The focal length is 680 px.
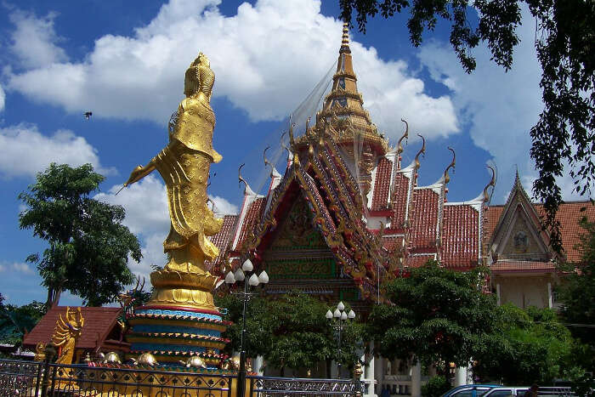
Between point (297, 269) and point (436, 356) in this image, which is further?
point (297, 269)

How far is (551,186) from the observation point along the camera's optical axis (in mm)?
8453

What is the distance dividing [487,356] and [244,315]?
26.1 ft

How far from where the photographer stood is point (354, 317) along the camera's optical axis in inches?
757

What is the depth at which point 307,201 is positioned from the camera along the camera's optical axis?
22719mm

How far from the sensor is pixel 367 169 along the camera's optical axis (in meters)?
28.0

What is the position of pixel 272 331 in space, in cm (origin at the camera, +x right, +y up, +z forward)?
(-73, -385, 1986)

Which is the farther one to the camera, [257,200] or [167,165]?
[257,200]

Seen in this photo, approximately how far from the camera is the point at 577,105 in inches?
330

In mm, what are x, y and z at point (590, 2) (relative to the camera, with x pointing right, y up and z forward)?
(3131, 2100, 7312)

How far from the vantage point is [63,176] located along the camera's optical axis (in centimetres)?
3281

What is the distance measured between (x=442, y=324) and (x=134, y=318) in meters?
7.59

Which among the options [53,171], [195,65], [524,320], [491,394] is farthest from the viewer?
[53,171]

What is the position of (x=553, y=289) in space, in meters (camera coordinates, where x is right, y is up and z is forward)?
(9.89, -3.51, 26.39)

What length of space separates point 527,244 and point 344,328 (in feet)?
38.1

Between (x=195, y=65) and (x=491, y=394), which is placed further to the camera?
(x=195, y=65)

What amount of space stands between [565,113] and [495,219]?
23.6 metres

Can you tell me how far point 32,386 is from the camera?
999 centimetres

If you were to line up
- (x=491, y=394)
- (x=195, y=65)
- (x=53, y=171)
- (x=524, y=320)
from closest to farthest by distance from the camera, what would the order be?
(x=491, y=394), (x=195, y=65), (x=524, y=320), (x=53, y=171)

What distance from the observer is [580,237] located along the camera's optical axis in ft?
65.3

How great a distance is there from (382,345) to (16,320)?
19.2 meters

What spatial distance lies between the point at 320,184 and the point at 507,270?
873 cm

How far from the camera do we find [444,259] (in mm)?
24891
